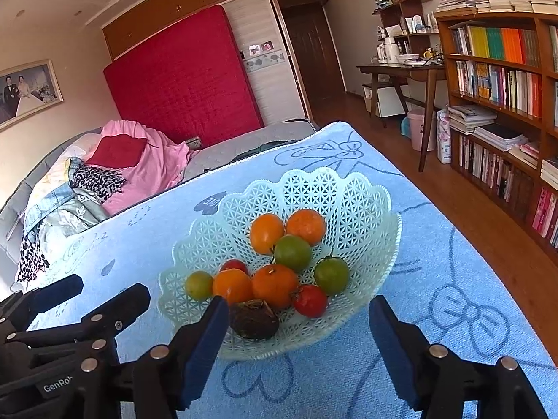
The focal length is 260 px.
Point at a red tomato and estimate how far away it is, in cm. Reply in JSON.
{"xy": [310, 301], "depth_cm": 18.9}
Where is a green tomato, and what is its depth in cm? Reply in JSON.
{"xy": [199, 282], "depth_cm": 21.7}
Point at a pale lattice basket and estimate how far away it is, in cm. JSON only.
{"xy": [363, 231], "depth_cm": 23.2}
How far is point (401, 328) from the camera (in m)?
0.089
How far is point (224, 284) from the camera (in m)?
0.211
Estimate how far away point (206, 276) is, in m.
0.222
